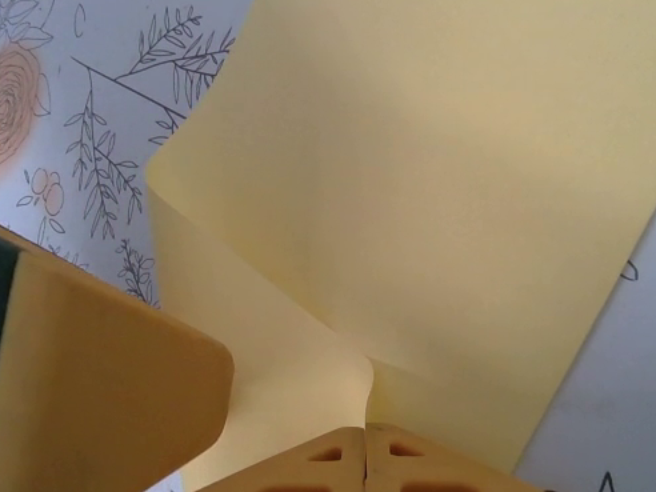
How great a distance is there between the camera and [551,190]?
3.32 inches

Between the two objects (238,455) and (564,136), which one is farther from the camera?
(238,455)

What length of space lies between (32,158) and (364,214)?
0.121m

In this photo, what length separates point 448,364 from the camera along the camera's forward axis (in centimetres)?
8.9

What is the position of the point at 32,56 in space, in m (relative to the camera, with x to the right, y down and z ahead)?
(-0.095, -0.061, 0.177)

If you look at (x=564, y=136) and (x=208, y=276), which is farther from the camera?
(x=208, y=276)

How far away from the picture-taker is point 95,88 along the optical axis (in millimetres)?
156

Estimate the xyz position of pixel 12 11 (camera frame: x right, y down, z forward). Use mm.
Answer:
(-107, -80, 188)

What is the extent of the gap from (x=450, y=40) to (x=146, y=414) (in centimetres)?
8.1

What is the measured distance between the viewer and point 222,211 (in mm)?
122

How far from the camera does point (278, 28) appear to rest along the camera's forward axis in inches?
4.74

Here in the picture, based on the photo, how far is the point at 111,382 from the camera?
0.065m

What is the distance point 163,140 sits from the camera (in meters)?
0.138

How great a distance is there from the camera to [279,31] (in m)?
0.120

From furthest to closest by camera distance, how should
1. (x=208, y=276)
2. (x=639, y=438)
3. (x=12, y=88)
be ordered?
(x=12, y=88) → (x=208, y=276) → (x=639, y=438)

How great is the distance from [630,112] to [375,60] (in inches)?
1.90

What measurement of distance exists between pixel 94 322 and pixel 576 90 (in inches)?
3.12

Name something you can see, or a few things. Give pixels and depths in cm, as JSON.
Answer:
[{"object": "sheet", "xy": [495, 170], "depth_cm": 8.9}]
